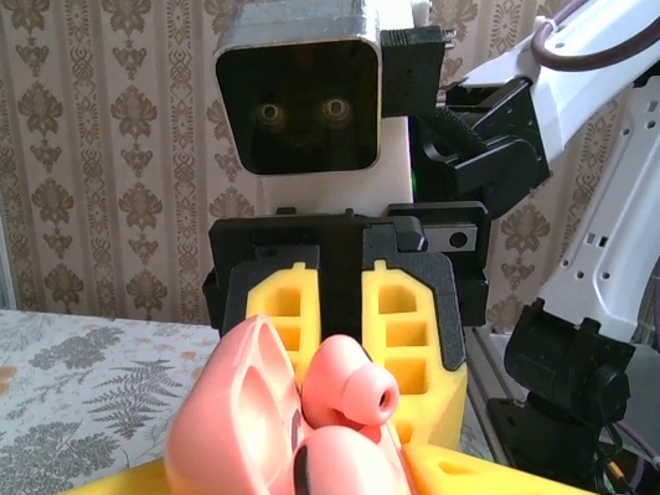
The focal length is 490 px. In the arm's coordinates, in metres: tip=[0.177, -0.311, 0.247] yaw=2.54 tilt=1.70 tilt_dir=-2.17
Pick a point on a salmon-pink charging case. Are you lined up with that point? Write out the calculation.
Salmon-pink charging case: pixel (225, 454)
Where the gripper would land if it went straight down: (315, 465)
Error right in the picture ≈ -0.012 m
Error up in the picture ≈ -0.025 m, ignoring height (the point only appears above the landing spot because of the viewpoint)
Picture right, in the arm's axes = (cos(yaw), sin(yaw)) = (cos(2.54), sin(2.54)) = (-0.824, 0.566)
Picture up, in the arm's axes = (-sin(yaw), cos(yaw)) = (-0.566, -0.824)
Move = error right * picture right + error up * picture up = -0.012 * (-0.824, 0.566) + (-0.025) * (-0.566, -0.824) = (0.024, 0.014) m
Goal = tip + move = (0.177, -0.311) + (0.024, 0.014) = (0.201, -0.297) m
Distance to move = sqrt(0.024^2 + 0.014^2) = 0.028 m
Lined up (within 0.02 m)? 0.028 >= 0.02, so no
